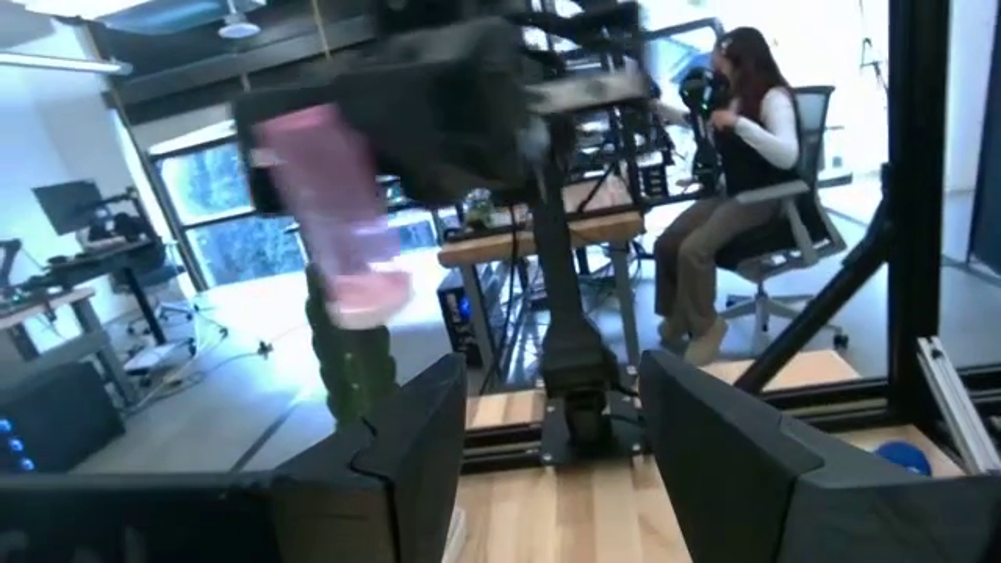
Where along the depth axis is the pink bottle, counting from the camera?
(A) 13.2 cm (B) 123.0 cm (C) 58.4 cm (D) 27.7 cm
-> (A) 13.2 cm
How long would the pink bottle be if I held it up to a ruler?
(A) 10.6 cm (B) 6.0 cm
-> (B) 6.0 cm
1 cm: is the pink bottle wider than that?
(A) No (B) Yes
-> (B) Yes
